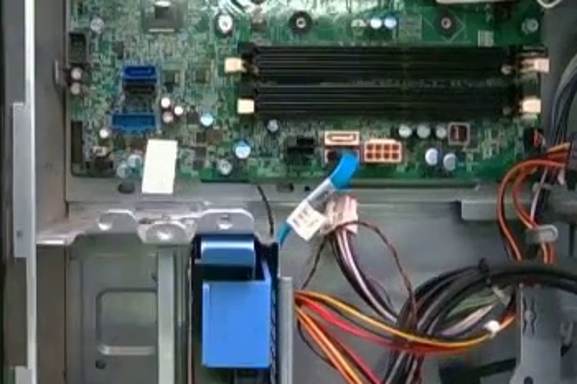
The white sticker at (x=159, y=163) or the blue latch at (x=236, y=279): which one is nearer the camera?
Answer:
blue latch
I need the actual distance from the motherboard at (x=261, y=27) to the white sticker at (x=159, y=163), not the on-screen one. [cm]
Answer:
10.4
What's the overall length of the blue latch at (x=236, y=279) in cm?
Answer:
4.0
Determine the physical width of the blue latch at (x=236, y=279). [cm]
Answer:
2.2
